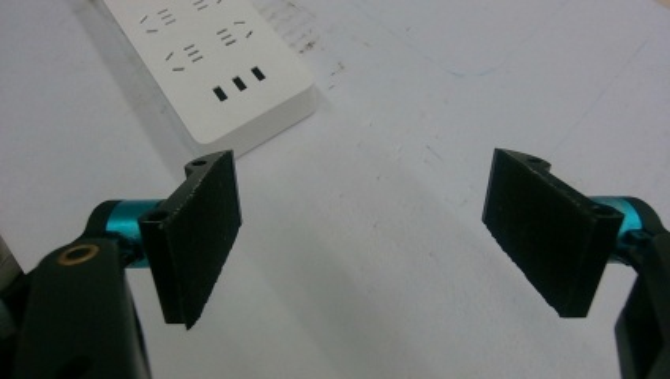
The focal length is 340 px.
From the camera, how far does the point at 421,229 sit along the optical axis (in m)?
0.21

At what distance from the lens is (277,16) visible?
285 millimetres

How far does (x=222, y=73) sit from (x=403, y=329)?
192mm

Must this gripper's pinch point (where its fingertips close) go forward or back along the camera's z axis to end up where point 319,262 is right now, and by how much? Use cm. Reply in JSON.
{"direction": "forward", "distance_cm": 9.1}

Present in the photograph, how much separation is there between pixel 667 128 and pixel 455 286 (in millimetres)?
202

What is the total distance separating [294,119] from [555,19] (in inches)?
9.52

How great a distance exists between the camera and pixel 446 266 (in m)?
0.20

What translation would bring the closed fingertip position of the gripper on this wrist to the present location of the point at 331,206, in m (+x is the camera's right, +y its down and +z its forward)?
(-0.011, 0.004, 0.106)

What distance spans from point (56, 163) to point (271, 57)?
0.524ft

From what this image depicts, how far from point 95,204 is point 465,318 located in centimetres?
23.4

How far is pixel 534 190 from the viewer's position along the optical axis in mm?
89

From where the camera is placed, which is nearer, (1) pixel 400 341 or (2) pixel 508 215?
(2) pixel 508 215

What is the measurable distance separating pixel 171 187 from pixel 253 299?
0.299 feet

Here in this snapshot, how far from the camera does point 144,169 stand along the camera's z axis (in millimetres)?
226

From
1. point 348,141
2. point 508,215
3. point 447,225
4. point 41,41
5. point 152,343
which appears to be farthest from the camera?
point 41,41

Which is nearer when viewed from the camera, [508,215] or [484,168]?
[508,215]

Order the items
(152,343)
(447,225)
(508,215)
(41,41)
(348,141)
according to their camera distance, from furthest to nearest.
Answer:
(41,41) > (348,141) > (447,225) > (152,343) > (508,215)

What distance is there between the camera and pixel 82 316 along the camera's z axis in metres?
0.05

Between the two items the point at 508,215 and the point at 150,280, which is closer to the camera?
the point at 508,215

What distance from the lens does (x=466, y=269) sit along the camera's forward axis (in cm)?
20.3

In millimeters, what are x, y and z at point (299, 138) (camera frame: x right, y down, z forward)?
(-24, -35, 238)

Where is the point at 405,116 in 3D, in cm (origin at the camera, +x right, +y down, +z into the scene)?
(5.1, -5.2, 24.7)

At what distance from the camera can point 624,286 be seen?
0.20 metres

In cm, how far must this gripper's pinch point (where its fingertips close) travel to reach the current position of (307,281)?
10.2

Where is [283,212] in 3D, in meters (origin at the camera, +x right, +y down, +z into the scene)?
(-0.032, 0.015, 0.216)

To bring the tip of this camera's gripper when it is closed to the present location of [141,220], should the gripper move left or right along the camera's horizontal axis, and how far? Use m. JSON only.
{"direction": "left", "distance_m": 0.049}

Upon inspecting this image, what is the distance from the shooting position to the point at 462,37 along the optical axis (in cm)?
27.9
